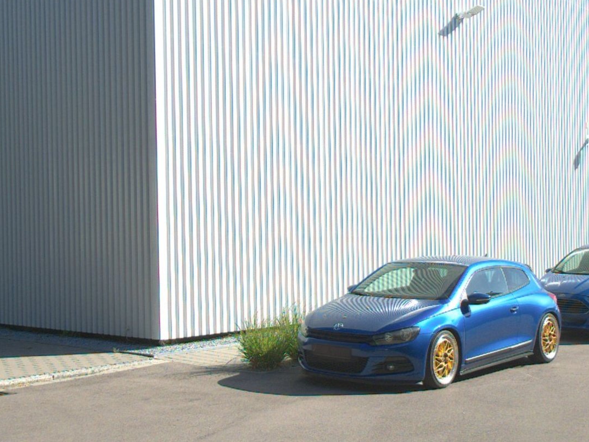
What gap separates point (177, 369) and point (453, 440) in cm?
495

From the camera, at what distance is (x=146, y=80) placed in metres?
13.1

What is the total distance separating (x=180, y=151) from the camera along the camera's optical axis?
43.6 ft

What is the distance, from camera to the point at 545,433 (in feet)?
24.6

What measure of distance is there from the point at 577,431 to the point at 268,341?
4.50 m

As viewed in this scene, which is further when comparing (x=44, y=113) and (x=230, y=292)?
(x=44, y=113)

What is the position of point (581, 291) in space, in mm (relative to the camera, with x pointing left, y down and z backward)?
(-4497, 1055, -13843)

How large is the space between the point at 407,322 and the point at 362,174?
7.29 m

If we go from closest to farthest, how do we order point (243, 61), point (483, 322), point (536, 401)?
point (536, 401), point (483, 322), point (243, 61)

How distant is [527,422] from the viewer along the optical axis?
7.88m

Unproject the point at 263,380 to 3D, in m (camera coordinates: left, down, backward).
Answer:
(0.36, 1.75, -10.17)

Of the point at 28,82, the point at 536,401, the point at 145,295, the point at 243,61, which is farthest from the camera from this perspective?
the point at 28,82

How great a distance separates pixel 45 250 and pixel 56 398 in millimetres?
6178

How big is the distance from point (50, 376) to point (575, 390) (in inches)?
242

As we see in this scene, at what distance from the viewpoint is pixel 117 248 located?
13.7 m

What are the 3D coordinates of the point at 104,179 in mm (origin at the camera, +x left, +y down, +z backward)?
(2949, -608, -13772)

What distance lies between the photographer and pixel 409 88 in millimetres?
17697

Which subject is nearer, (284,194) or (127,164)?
(127,164)

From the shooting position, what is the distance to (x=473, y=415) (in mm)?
8191

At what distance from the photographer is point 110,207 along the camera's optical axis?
13.7m

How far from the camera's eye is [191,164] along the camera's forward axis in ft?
44.3

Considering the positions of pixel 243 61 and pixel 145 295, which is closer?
pixel 145 295

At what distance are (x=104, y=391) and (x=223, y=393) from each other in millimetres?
1388
